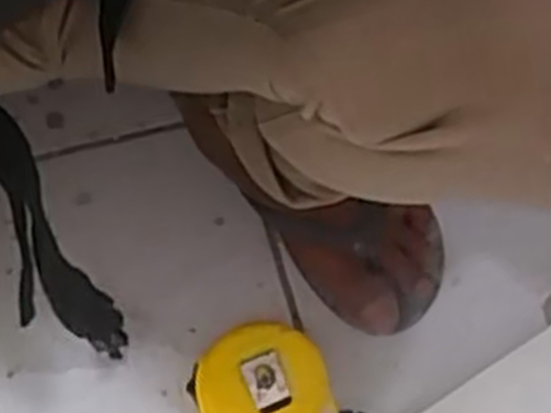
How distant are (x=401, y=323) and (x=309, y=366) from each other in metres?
0.07

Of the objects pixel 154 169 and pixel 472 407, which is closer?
pixel 472 407

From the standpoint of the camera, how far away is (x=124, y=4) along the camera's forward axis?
403mm

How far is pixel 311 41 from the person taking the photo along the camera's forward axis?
332 mm

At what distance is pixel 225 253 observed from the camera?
2.152 ft

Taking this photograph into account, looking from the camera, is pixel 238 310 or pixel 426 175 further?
pixel 238 310

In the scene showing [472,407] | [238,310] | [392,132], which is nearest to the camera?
[392,132]

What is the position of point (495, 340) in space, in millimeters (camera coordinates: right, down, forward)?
(140, 85, 634)

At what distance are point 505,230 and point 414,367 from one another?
0.361ft

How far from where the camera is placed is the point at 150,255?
0.66m

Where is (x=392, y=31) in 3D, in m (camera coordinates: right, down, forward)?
(0.037, -0.055, 0.308)

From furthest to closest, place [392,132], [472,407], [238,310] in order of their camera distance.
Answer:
[238,310] > [472,407] > [392,132]

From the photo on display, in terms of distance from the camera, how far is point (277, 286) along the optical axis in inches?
25.34

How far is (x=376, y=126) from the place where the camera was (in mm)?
328

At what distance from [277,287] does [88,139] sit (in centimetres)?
17.6

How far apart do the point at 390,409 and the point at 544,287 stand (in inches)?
5.04

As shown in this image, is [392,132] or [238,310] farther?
[238,310]

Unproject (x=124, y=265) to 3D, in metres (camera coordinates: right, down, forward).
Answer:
(-0.099, 0.038, 0.656)

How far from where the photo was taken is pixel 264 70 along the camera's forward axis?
0.36 m

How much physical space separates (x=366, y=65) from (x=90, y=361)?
36.7 centimetres

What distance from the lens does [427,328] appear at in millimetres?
636

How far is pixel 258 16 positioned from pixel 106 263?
0.34 metres

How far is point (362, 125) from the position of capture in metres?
0.33
